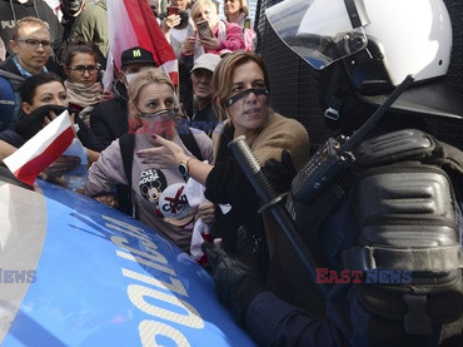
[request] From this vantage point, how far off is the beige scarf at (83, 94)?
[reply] around 294 cm
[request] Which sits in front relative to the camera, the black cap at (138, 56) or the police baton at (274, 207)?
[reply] the police baton
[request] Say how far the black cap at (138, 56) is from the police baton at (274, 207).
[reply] around 156 cm
